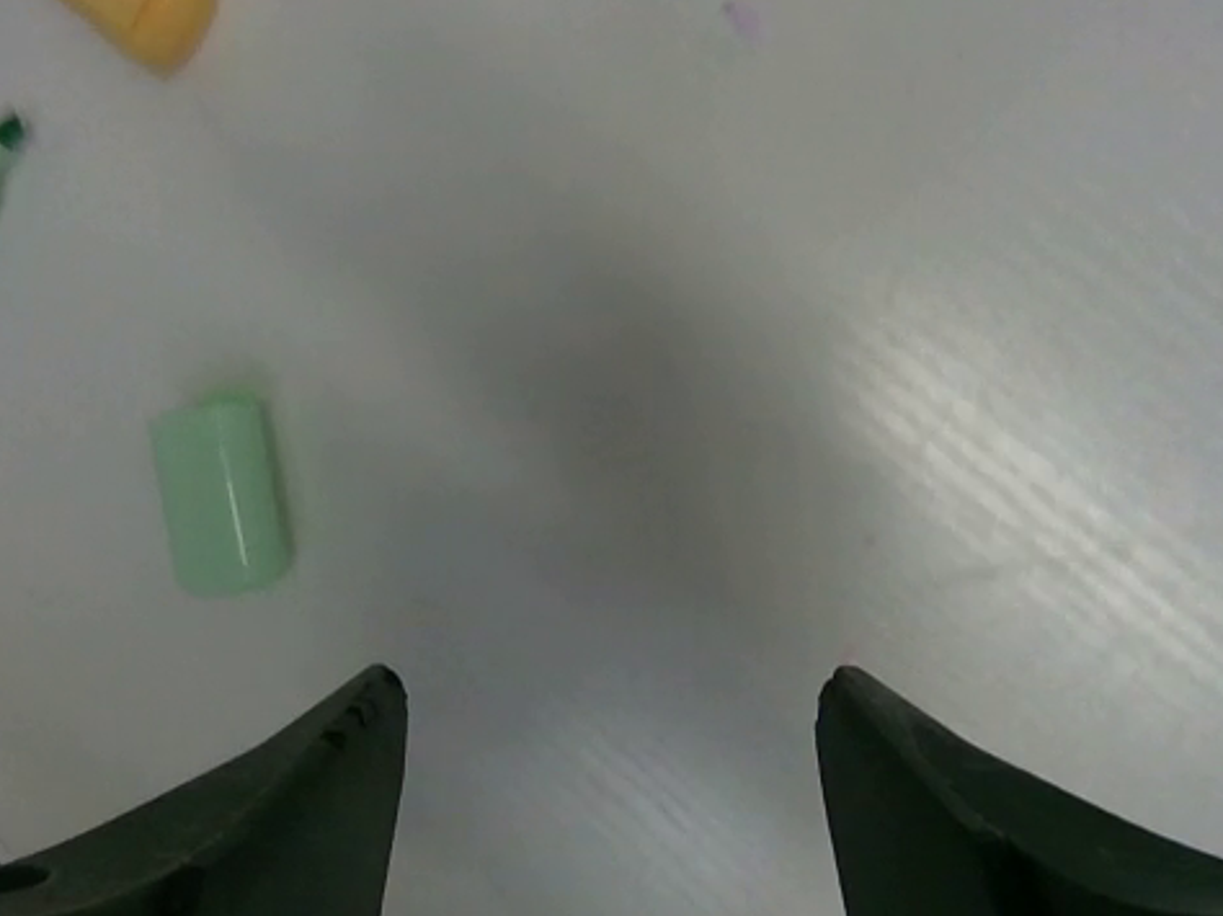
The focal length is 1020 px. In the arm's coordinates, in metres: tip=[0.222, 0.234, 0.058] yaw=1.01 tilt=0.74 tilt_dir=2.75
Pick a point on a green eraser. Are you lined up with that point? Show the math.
Green eraser: at (212, 447)
Where the gripper would land, going straight down: (663, 603)
Gap right in the picture ≈ -0.092 m
Gap up in the picture ≈ 0.034 m
Picture right, in the arm's axes = (cos(yaw), sin(yaw)) = (cos(1.01), sin(1.01)) = (0.532, 0.847)
Picture up, in the arm's axes = (-sin(yaw), cos(yaw)) = (-0.847, 0.532)
Move = gap right * picture right + gap up * picture up = -0.092 * (0.532, 0.847) + 0.034 * (-0.847, 0.532) = (-0.078, -0.060) m
New position = tip + move = (0.222, 0.234) + (-0.078, -0.060) = (0.144, 0.174) m
Distance to move = sqrt((-0.078)^2 + (-0.060)^2) = 0.098 m
Lined up (within 0.02 m)? 0.098 >= 0.02, so no
